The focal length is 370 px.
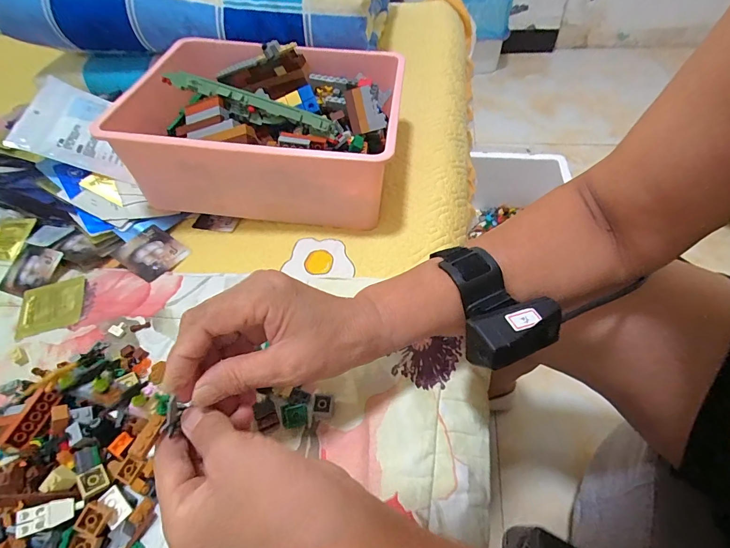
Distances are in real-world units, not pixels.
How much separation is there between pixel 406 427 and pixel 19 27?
75.4 cm

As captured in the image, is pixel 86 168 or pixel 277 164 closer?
pixel 277 164

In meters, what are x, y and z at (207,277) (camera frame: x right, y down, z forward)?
(-0.171, 0.004, 0.402)

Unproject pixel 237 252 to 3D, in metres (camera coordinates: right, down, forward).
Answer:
(-0.148, -0.025, 0.430)

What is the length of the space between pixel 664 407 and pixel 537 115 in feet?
4.571

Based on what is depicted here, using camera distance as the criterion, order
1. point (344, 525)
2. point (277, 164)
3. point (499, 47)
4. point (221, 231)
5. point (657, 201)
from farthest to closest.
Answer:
point (499, 47) > point (221, 231) > point (277, 164) > point (657, 201) > point (344, 525)

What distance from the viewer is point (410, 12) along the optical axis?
2.705ft

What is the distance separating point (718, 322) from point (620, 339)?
8.6 centimetres

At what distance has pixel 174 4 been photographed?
0.504 m

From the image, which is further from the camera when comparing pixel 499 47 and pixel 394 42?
pixel 499 47

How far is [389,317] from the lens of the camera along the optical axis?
9.98 inches

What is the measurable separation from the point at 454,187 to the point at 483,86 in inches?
50.14

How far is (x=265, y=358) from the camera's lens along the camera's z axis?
0.222m

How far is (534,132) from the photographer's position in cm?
139.1

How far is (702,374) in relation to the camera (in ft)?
1.128

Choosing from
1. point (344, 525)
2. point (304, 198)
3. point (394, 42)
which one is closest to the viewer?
point (344, 525)

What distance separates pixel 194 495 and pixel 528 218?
0.961 feet

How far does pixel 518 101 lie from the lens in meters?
1.506

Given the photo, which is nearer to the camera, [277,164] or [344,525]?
[344,525]

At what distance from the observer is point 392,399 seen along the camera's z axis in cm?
30.2

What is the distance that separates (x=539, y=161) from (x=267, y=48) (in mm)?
721

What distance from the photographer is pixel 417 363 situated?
31.9cm

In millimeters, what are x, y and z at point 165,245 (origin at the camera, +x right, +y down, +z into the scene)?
(-235, -33, 437)
